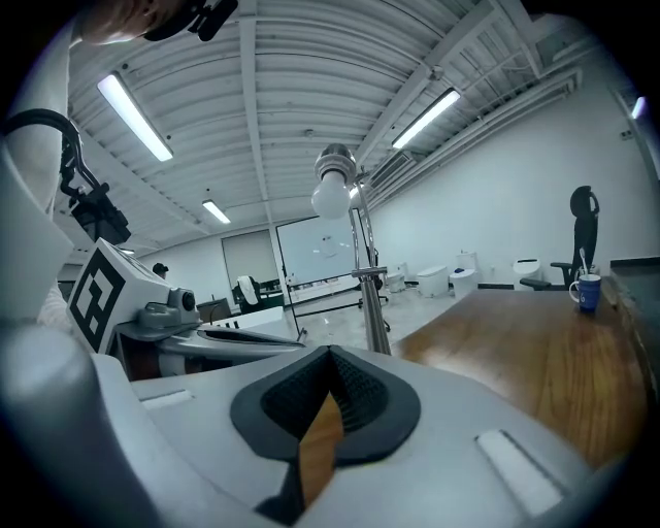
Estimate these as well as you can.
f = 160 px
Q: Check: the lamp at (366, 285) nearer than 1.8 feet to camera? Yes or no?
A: Yes
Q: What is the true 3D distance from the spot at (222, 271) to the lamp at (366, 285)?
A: 15.1 feet
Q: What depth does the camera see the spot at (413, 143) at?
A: 6.9 feet
